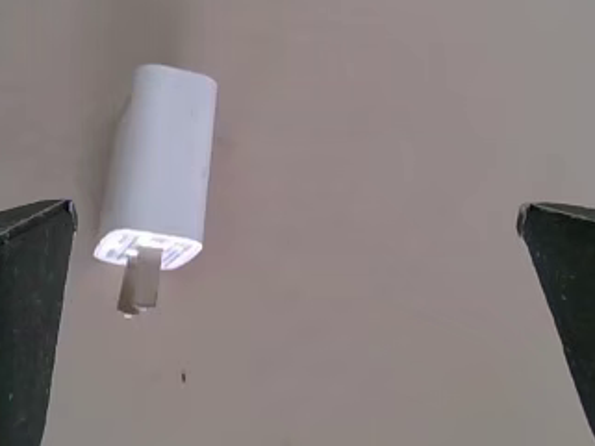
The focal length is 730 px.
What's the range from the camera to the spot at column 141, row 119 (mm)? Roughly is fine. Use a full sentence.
The spot at column 141, row 119 appears at a camera distance of 184 mm.
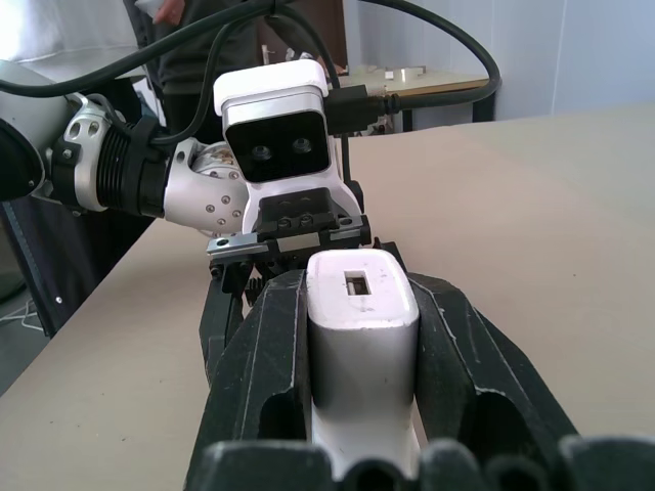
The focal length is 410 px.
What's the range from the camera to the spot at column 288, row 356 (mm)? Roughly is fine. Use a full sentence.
The spot at column 288, row 356 appears at a camera distance of 62 mm.
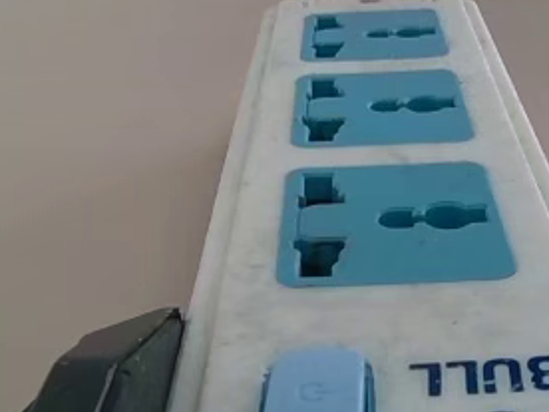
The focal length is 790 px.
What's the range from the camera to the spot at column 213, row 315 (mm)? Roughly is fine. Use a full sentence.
The spot at column 213, row 315 appears at a camera distance of 102 mm.
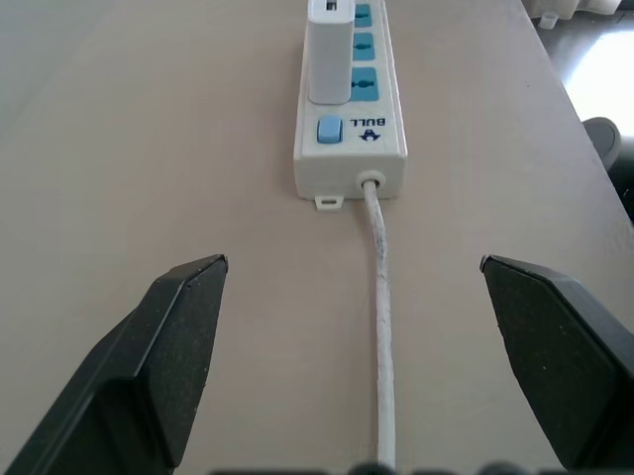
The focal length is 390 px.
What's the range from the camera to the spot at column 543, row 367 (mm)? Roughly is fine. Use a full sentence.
The spot at column 543, row 367 appears at a camera distance of 77 mm.
